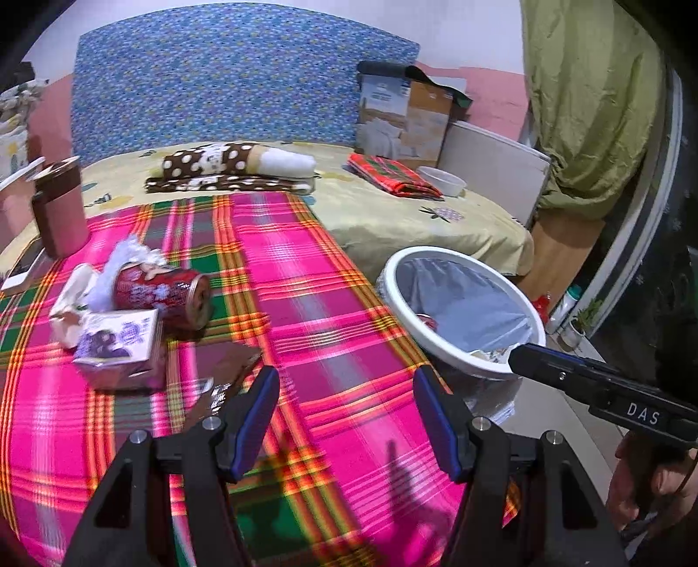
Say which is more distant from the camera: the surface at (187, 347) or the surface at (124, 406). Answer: the surface at (187, 347)
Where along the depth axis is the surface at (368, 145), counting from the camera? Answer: roughly 50.0 in
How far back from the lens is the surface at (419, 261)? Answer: roughly 15.7 in
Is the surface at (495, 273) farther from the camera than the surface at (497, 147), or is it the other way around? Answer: the surface at (497, 147)
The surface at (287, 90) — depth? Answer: roughly 41.0 in
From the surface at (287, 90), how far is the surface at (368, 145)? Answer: roughly 21.1 in
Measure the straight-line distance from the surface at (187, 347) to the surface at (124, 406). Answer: roughly 3.0 in
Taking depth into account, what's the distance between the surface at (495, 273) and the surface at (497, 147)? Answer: roughly 38.5 in
